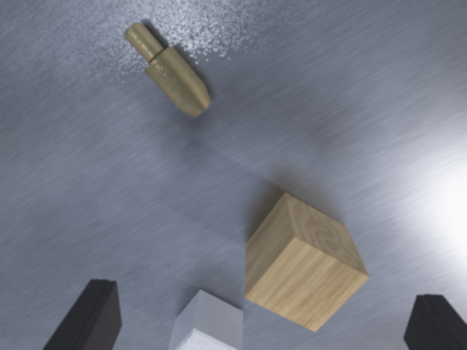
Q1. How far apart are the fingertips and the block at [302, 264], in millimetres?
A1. 33 mm

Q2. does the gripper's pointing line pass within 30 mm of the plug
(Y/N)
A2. N

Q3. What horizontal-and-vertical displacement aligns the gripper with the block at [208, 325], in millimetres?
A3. left by 23 mm and down by 55 mm

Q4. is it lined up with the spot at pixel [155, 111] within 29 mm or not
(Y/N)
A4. N

